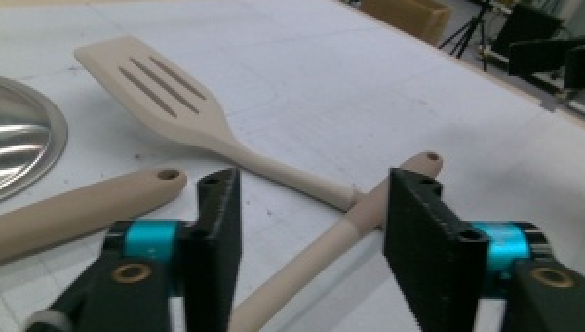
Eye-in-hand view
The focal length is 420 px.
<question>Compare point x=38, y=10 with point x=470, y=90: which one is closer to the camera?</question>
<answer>Point x=38, y=10.</answer>
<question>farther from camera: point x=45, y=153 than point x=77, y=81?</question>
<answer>No.</answer>
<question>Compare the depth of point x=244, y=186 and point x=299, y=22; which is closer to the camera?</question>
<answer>Point x=244, y=186.</answer>
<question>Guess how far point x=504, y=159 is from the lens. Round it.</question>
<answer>40 cm.</answer>
